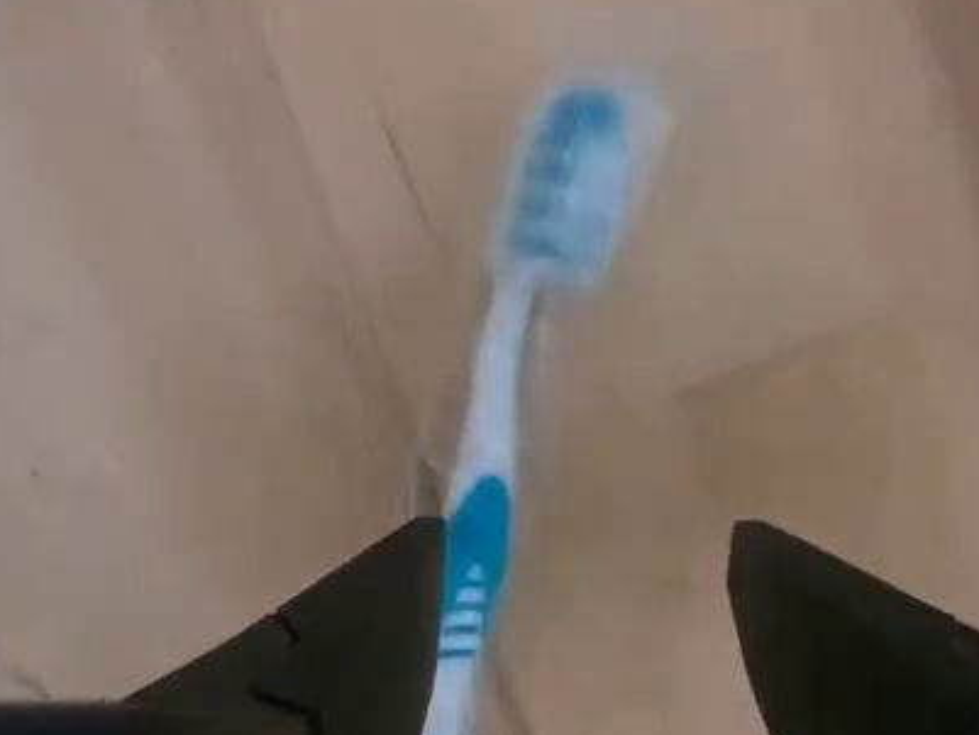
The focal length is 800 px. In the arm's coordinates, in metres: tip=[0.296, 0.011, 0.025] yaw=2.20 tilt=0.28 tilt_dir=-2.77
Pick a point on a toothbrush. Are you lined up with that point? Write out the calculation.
Toothbrush: pixel (596, 128)
Where the gripper would land: (573, 500)
Offset right in the image ~ 0.001 m
Offset up in the image ~ 0.060 m
Image right, in the arm's axes = (cos(yaw), sin(yaw)) = (cos(2.20), sin(2.20)) = (-0.589, 0.808)
Image up, in the arm's axes = (-sin(yaw), cos(yaw)) = (-0.808, -0.589)
Move = offset right * image right + offset up * image up = 0.001 * (-0.589, 0.808) + 0.060 * (-0.808, -0.589) = (-0.049, -0.035) m
New position = tip + move = (0.296, 0.011) + (-0.049, -0.035) = (0.247, -0.024) m
Distance to move = sqrt((-0.049)**2 + (-0.035)**2) = 0.060 m
Lined up (within 0.02 m)? 0.060 >= 0.02, so no
